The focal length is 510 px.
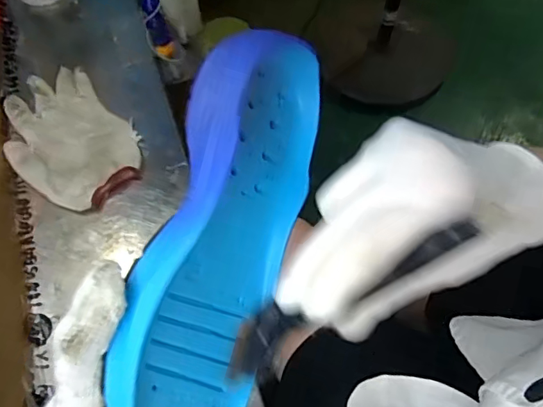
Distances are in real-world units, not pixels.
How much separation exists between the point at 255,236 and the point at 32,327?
325mm

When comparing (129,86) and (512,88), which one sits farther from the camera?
(512,88)

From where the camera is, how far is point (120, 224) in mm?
566

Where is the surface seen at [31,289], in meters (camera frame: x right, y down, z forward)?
(-0.259, 0.092, 0.527)

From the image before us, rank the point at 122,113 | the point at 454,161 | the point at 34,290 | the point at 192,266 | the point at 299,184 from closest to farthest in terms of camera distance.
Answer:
the point at 454,161 < the point at 192,266 < the point at 299,184 < the point at 34,290 < the point at 122,113

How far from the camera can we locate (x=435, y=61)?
156.1 cm

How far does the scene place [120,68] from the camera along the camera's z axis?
686mm

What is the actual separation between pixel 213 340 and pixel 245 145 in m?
0.114

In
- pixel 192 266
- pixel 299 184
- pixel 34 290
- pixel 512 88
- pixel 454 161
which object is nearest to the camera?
pixel 454 161

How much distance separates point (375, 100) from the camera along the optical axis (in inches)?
61.23

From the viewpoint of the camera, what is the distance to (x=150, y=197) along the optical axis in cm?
58.6

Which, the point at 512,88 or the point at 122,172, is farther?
the point at 512,88

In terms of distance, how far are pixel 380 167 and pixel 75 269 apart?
1.334 ft

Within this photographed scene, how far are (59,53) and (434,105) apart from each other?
129.1 cm

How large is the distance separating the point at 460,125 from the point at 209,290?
155.2cm

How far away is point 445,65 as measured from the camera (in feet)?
5.119

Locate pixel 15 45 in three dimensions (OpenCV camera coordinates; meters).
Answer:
(-0.350, -0.215, 0.686)

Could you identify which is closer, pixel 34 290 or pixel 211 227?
pixel 211 227

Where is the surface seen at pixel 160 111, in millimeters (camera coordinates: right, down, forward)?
(-141, -116, 639)

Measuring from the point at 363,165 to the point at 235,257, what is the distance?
3.74 inches

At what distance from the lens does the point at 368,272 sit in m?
0.214

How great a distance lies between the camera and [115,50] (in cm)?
70.2

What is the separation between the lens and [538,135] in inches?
60.99
